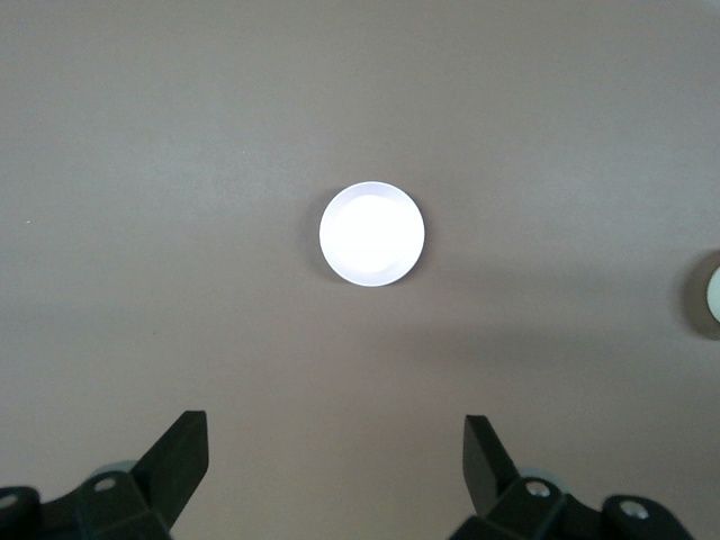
- the white bowl width (real): 12.5 cm
